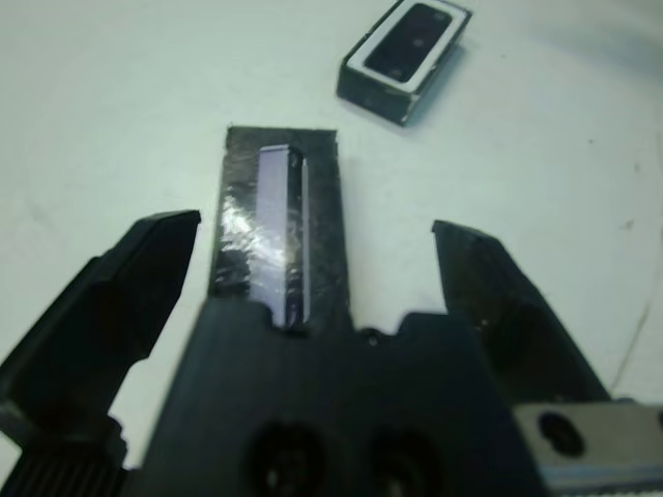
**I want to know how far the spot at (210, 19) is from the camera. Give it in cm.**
Approximately 21.8 centimetres.

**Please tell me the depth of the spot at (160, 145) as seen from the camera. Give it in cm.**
Roughly 16.9 centimetres from the viewpoint.

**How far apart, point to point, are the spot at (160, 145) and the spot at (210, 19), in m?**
0.119 metres or so.

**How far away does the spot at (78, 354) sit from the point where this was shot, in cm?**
About 6.2 centimetres from the camera.

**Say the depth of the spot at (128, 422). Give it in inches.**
The camera is 4.5 inches from the spot at (128, 422).

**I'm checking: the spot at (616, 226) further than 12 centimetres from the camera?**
Yes

